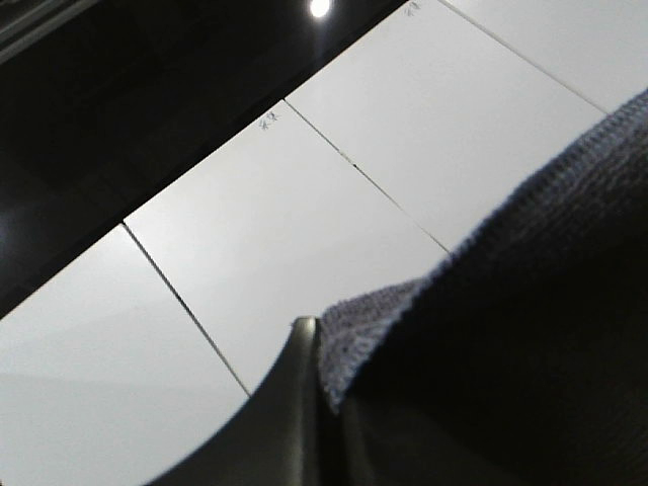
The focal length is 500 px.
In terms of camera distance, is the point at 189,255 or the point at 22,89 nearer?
the point at 189,255

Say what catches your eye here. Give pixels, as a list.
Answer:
- towel [505, 304]

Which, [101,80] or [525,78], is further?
[101,80]

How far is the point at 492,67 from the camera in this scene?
953 millimetres

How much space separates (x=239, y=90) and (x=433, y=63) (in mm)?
1700

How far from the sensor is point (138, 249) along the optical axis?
885 millimetres

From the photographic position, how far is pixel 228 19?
8.453ft

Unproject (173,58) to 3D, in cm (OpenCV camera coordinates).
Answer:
(-74.8, -82.0, 253.5)

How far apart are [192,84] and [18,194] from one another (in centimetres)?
99.2

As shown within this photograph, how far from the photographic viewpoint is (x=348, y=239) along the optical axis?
2.757ft

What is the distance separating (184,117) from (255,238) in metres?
1.82

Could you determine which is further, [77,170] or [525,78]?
[77,170]

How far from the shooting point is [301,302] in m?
0.80

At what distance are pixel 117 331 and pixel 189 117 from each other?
184.4 cm

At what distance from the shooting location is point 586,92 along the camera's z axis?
0.90 metres

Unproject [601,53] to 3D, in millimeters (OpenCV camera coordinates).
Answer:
(518, -310, 933)

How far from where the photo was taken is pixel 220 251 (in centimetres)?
86.5

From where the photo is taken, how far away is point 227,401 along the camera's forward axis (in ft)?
2.47
